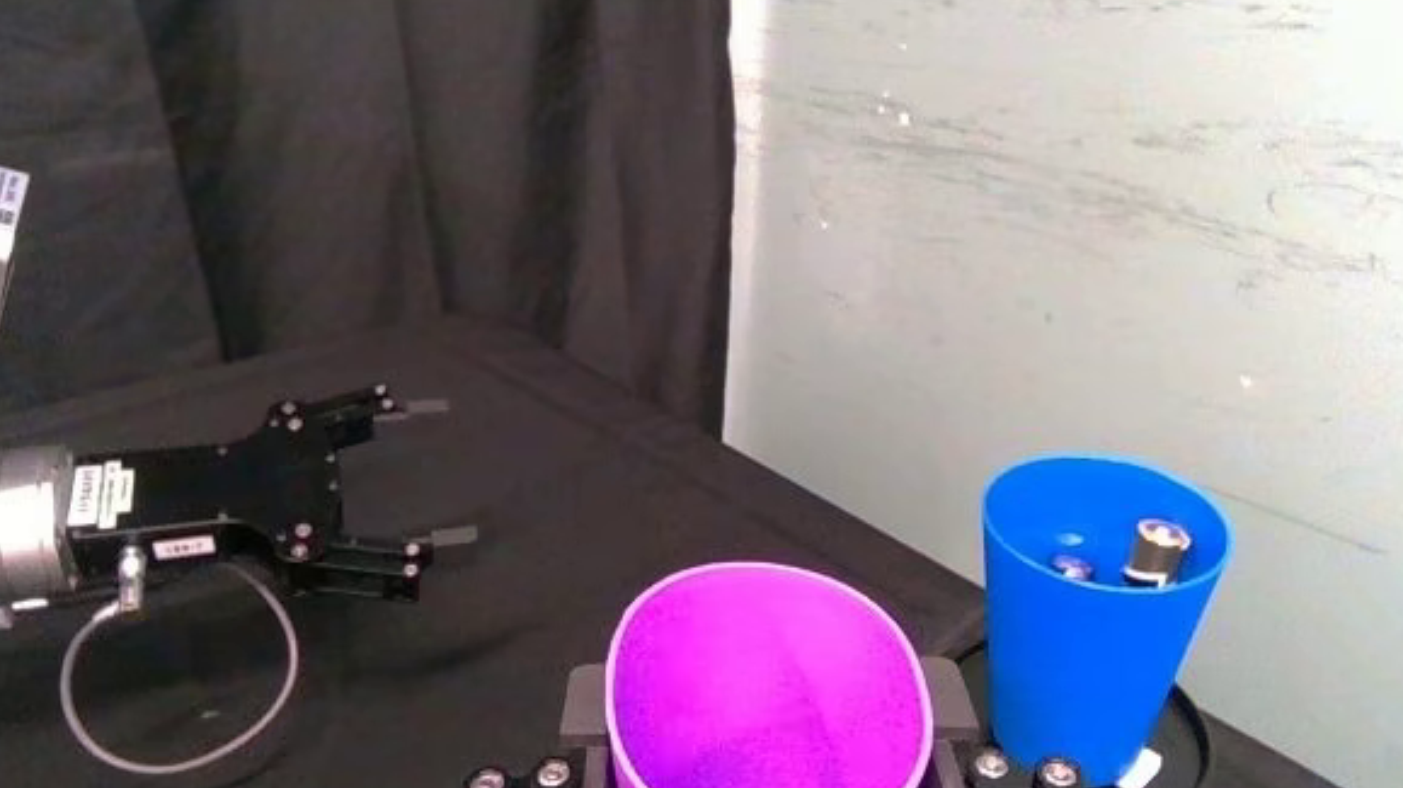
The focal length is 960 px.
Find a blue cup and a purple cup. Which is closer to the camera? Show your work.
Blue cup: at (1089, 655), depth ~ 24.4 cm
Purple cup: at (766, 689), depth ~ 17.0 cm
Comparison: 17.0 < 24.4
Closer: purple cup
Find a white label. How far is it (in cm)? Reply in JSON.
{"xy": [185, 546], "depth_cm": 37.1}
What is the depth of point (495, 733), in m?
0.427
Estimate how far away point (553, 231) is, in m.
0.941
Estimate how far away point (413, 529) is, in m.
0.574
